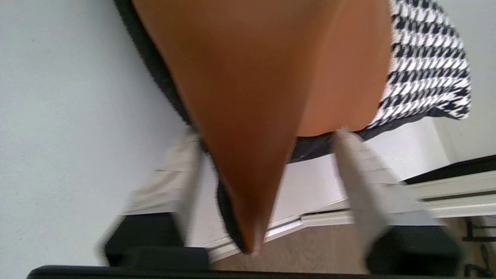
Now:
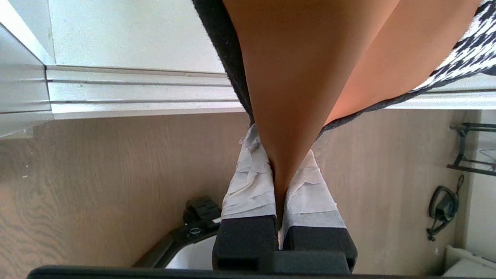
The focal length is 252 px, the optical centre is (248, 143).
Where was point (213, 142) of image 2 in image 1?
out of view
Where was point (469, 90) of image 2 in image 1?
[457, 197]
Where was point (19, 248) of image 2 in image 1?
out of view
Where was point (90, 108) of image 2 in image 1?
out of view
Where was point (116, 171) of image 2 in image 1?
out of view
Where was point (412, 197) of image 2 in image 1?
out of view
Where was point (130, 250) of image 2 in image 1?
out of view
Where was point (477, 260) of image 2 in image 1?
out of view
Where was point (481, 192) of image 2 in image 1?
out of view
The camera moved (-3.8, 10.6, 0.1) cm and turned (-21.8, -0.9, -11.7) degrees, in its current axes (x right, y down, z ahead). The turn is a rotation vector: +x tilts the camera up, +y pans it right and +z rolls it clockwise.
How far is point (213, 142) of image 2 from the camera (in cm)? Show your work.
Same point in image 1: out of view, so can't triangulate
Depth by eye ≈ 80.1 cm
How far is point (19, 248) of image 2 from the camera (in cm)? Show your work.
Same point in image 1: out of view, so can't triangulate
Depth by eye ≈ 58.5 cm
